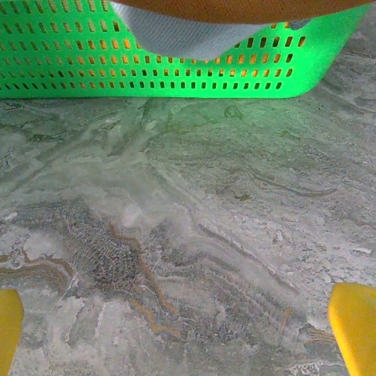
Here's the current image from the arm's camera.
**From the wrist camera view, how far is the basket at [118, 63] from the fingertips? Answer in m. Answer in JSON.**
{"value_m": 0.166}

